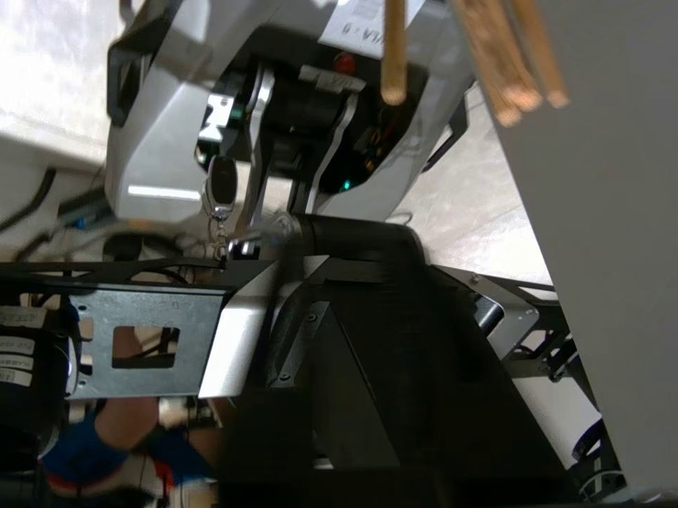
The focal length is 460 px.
> At what distance from the camera does the spot at <326, 147> appear?
A) 0.36 meters
B) 1.67 meters
C) 0.78 meters
C) 0.78 meters
> At what distance from the camera does the spot at <359, 149> appear?
A) 0.85 meters
B) 0.43 meters
C) 1.69 meters
D) 0.22 meters
A) 0.85 meters
> At what distance from the camera does the spot at <94, 213> appear?
A) 3.13 meters
B) 1.88 meters
C) 1.13 meters
C) 1.13 meters
> At what distance from the camera does the spot at <180, 456> appear?
A) 0.88 meters
B) 1.39 meters
C) 2.19 meters
D) 0.56 meters
B) 1.39 meters
> At what distance from the camera does the spot at <133, 456> appear?
A) 2.69 meters
B) 1.31 meters
B) 1.31 meters
> At what distance from the camera does the spot at <116, 440> appear?
A) 1.24 meters
B) 2.40 meters
C) 0.64 meters
A) 1.24 meters
> At what distance from the camera does the spot at <367, 68> appear?
A) 0.61 meters
B) 0.43 meters
A) 0.61 meters
